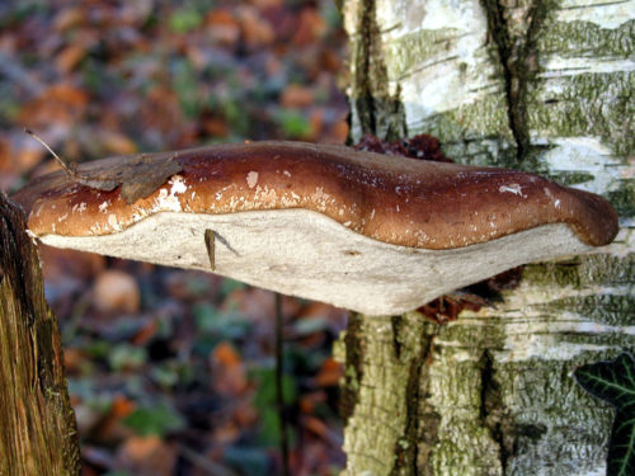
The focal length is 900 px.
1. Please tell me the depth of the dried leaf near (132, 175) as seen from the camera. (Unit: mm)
288 mm
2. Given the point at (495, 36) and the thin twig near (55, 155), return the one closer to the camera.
the thin twig near (55, 155)
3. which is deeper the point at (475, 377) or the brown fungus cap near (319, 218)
the point at (475, 377)
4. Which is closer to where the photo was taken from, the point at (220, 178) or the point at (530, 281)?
the point at (220, 178)
